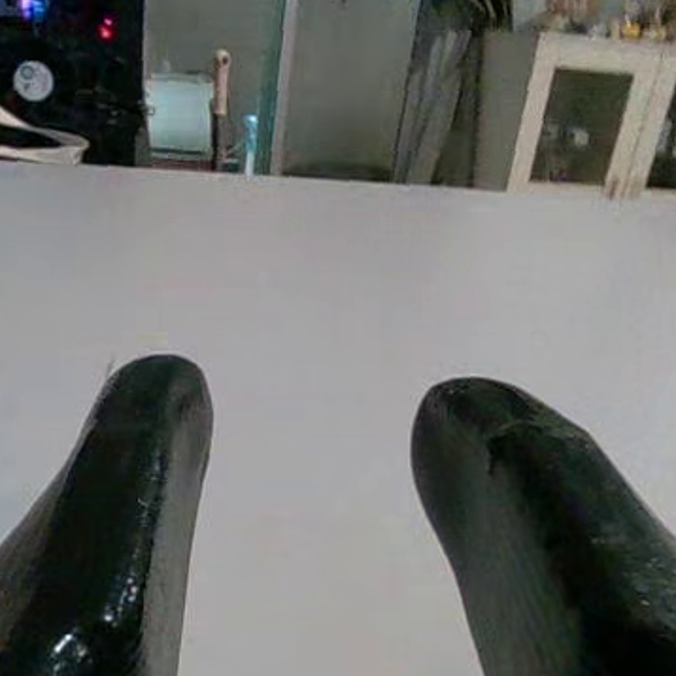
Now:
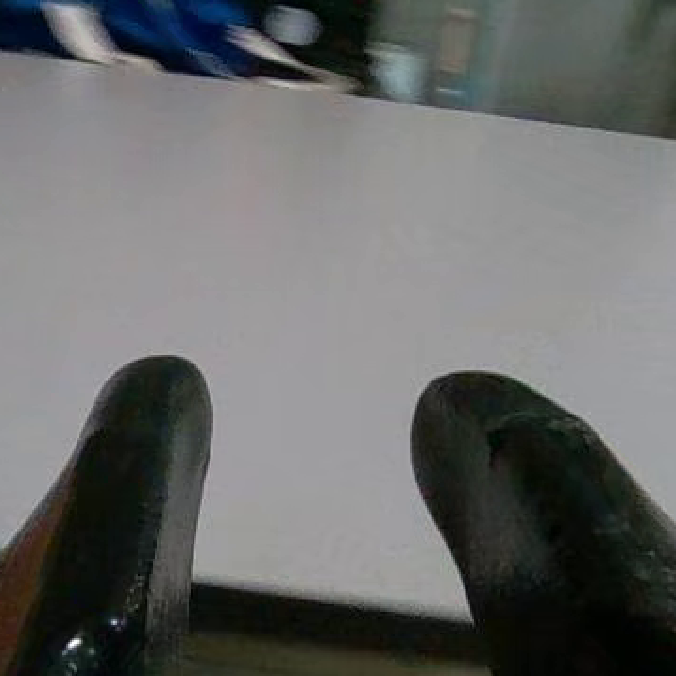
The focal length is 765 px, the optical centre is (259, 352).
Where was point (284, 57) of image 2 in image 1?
[17, 121]
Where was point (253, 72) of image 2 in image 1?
out of view
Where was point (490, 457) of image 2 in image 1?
on the gripper
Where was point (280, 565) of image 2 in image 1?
out of view
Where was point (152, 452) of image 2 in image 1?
on the gripper
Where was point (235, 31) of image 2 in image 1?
out of view
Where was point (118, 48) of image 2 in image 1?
out of view
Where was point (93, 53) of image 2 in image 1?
out of view
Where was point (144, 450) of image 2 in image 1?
on the gripper
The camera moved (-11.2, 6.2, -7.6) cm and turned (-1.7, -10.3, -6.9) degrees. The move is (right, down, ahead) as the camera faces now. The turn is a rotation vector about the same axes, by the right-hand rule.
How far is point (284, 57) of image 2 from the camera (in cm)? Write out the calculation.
Same point in image 1: (17, 121)
Lens distortion: small
Corrected for the turn = (17, 121) rotated by (1.7, 10.3, 6.9) degrees = (189, 86)
Disparity in x = 189 - 284 = -95 px
Pixels from centre = 189 - 259 = -70 px
Depth = (focal length * move right - pixels from centre * move ahead) / disparity = (765 * (-11.2) - (-70) * (-7.6)) / (-95) = (-8568 - 532) / (-95) = -9100 / (-95) = 95.8 cm
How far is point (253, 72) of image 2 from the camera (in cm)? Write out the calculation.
Same point in image 1: out of view, so can't triangulate
Depth ≈ 93.3 cm
